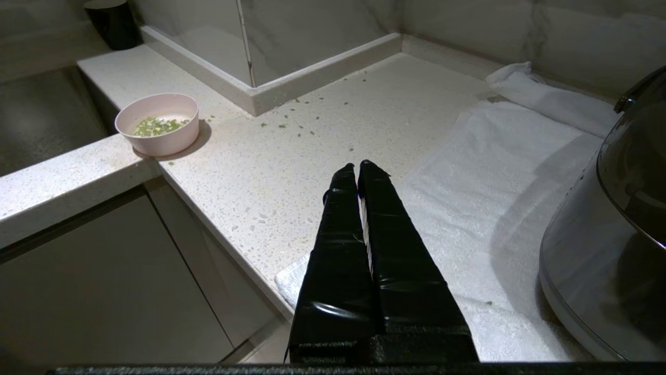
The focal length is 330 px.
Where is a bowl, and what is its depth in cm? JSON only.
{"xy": [169, 105], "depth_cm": 55.2}
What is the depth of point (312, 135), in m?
0.55
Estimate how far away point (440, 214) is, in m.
0.41
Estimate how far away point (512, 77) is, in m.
0.57
